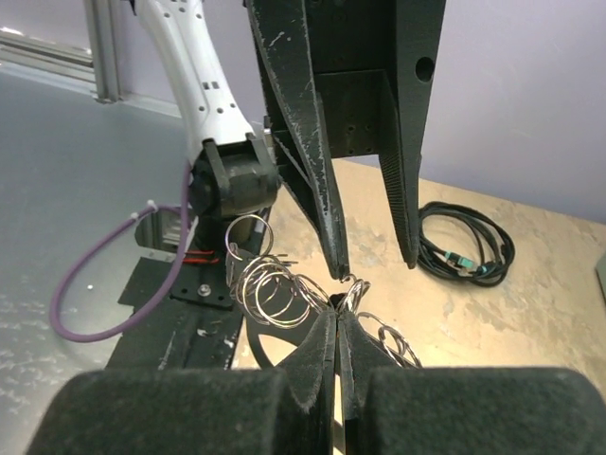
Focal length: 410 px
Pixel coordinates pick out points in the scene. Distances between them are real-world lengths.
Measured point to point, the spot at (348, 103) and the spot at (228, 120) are 274 millimetres apart.
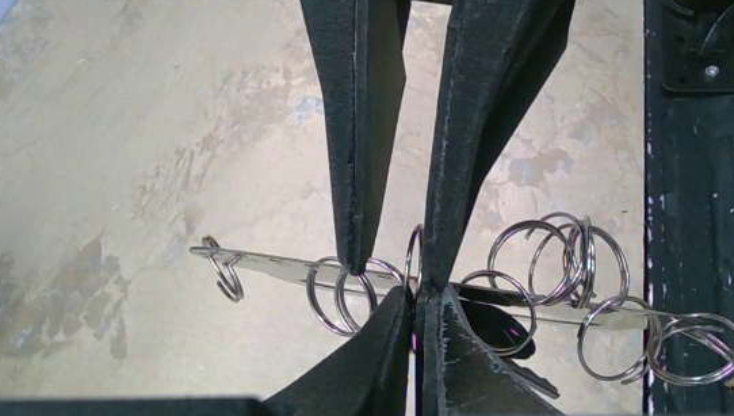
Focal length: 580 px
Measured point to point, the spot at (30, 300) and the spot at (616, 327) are 454 millimetres apart.
